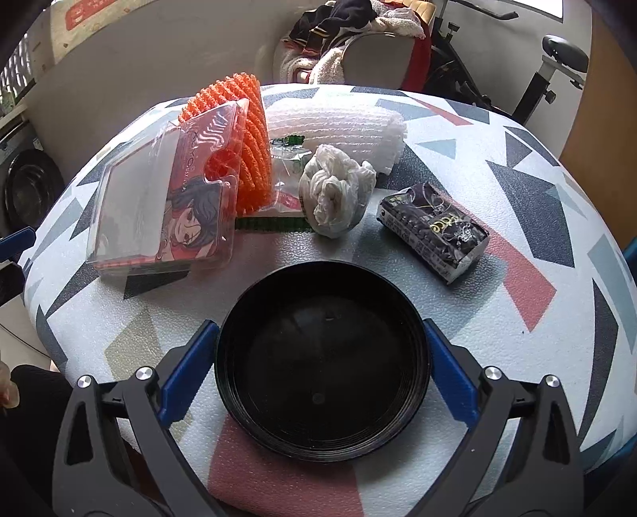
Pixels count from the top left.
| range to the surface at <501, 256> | 139 mm. |
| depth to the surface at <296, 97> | 360 mm. |
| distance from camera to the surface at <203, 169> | 119 mm. |
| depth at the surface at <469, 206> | 170 mm. |
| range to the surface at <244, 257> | 152 mm. |
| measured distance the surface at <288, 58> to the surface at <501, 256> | 1074 mm. |
